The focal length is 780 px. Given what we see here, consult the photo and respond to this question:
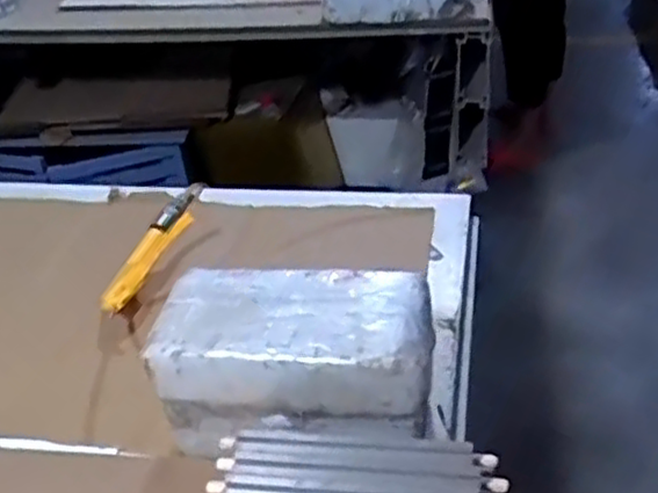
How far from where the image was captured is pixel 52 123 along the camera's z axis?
1844 mm

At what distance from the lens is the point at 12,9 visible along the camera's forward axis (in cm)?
162.7

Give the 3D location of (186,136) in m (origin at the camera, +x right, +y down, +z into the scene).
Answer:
(-0.322, -0.249, 1.763)

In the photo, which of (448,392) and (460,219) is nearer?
(448,392)

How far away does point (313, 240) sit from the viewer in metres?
0.943

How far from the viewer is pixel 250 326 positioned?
0.580 meters

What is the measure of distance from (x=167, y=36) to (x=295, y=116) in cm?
44.5

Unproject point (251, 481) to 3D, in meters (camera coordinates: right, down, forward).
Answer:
(-0.048, 0.146, 0.485)

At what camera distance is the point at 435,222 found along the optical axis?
906 millimetres

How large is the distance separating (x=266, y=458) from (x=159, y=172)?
138.7 cm

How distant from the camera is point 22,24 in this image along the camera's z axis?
161.5 centimetres

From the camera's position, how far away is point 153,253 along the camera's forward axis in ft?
2.796

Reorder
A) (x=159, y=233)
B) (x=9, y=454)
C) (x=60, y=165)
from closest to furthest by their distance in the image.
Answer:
(x=9, y=454), (x=159, y=233), (x=60, y=165)

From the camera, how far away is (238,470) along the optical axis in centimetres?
49.5

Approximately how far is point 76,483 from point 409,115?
1680 mm

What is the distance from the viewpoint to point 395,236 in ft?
2.987

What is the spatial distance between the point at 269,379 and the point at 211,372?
0.144ft

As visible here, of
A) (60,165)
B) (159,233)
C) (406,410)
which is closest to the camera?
(406,410)

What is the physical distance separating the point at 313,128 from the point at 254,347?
150.1 centimetres

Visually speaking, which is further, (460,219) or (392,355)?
(460,219)

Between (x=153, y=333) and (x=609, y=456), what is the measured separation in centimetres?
135.4

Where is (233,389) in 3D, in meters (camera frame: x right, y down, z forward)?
(-0.072, 0.108, 0.590)

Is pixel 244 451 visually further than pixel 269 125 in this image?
No
